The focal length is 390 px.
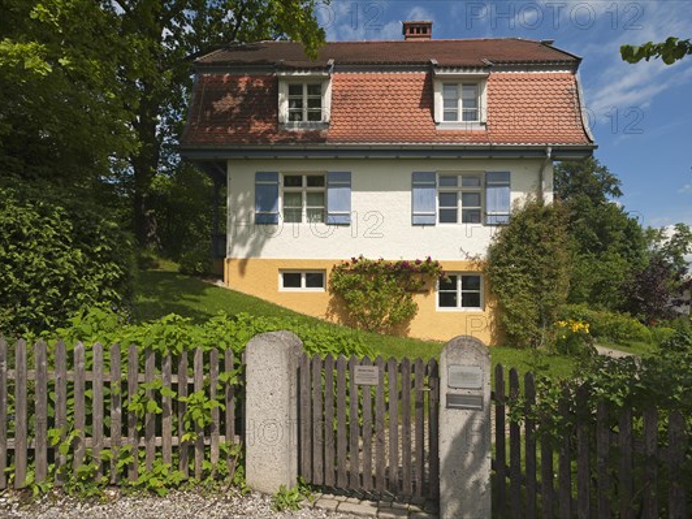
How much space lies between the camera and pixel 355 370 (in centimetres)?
341

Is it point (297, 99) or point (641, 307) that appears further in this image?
point (641, 307)

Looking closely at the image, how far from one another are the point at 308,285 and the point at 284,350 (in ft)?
27.5

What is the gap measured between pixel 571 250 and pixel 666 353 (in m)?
11.0

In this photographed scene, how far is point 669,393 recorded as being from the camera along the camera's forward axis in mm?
2531

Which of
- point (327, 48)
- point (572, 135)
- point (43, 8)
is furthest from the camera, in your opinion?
point (327, 48)

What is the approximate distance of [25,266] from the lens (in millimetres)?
4533

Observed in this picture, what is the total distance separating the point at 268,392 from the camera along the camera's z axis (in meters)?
3.36

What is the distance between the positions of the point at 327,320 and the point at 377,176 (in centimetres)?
443

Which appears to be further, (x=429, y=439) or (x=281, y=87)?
(x=281, y=87)

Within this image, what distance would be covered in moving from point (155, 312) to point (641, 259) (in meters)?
40.5

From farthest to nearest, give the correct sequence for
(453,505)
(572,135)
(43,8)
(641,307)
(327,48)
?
(641,307) → (327,48) → (572,135) → (43,8) → (453,505)

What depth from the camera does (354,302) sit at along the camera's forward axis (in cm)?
1101

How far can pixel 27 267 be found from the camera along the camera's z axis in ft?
14.8

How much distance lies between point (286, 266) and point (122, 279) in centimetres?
628

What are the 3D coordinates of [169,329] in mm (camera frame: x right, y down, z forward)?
(-1619, 644, 3548)

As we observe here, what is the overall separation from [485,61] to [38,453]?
13.4 meters

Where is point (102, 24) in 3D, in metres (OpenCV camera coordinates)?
(-4.30, -4.15, 6.78)

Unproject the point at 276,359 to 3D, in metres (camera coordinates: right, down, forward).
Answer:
(-0.60, 0.86, 3.35)

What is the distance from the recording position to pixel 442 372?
3.11 m

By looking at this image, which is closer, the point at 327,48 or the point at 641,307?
the point at 327,48

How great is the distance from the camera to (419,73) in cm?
1223

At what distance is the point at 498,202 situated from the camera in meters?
11.3
